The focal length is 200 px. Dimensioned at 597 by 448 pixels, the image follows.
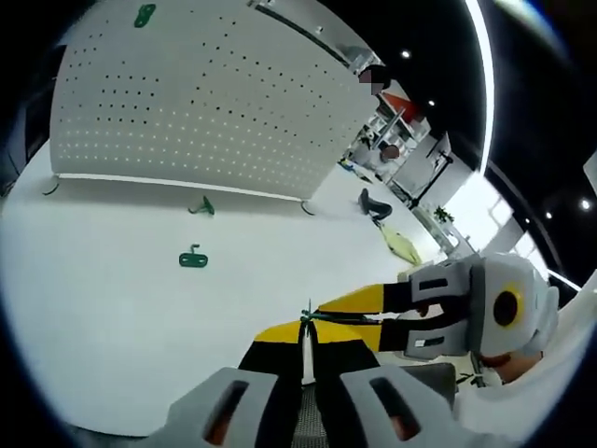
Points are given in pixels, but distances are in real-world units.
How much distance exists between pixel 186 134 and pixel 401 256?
0.801m

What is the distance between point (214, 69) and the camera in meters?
0.217

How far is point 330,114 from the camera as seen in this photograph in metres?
0.392

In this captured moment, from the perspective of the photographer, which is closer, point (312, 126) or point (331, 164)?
point (312, 126)

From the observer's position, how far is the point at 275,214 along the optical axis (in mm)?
471

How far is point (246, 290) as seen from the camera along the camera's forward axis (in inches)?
11.13

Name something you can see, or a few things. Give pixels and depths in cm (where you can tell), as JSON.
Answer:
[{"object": "white table", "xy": [102, 280]}, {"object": "white pegboard", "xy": [205, 103], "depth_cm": 25.8}, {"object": "green hook", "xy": [145, 13]}, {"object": "hook assembly", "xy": [322, 317]}]

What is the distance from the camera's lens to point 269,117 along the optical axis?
340 millimetres

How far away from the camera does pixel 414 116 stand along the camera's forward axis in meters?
3.838

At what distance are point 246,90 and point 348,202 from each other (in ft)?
2.092

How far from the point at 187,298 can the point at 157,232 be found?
122mm

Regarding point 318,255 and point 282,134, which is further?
point 318,255

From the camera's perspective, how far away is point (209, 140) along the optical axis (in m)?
0.318

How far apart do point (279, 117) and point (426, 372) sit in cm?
49.1

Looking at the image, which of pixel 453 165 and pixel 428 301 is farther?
pixel 453 165

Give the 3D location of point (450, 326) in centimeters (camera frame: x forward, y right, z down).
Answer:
(10.6, 11.3, 7.5)

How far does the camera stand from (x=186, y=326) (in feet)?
0.627

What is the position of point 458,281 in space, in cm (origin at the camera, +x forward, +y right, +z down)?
(11.6, 12.2, 4.2)
